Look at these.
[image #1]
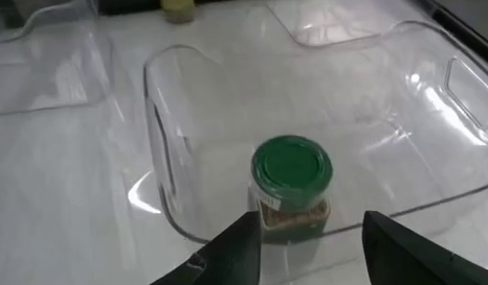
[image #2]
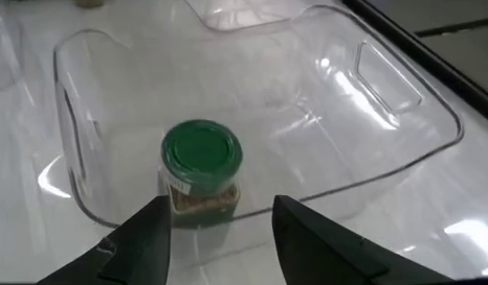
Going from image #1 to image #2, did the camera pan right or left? right
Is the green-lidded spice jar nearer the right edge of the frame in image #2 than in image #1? no
